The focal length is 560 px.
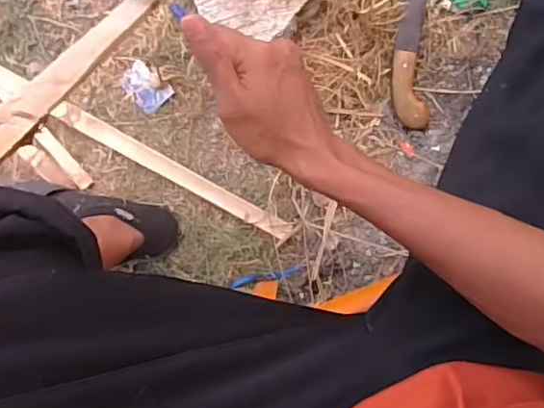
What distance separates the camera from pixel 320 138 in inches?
15.14

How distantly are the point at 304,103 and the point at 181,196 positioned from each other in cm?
41.2

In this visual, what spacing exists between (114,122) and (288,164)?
1.492 feet

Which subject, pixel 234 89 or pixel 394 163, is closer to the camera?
pixel 234 89

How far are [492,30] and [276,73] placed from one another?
1.390 ft

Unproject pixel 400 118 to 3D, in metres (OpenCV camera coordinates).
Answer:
(0.164, -0.108, 0.680)

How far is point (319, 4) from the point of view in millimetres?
684

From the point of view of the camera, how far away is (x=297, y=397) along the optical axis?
1.317 ft

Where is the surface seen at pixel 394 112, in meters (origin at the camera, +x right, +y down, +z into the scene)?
(0.159, -0.118, 0.692)

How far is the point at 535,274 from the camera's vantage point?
0.336 meters

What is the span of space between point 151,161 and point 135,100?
0.081 meters

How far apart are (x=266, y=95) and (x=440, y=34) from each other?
15.89 inches

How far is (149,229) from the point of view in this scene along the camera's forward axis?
726mm

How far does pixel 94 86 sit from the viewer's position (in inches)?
30.36

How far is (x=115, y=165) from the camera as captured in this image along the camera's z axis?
783 mm

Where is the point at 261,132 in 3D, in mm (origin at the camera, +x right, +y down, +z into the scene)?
(-4, -48, 373)

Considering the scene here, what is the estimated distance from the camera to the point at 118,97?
0.767 metres

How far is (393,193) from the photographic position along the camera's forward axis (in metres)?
0.372

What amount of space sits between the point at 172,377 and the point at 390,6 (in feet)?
1.655
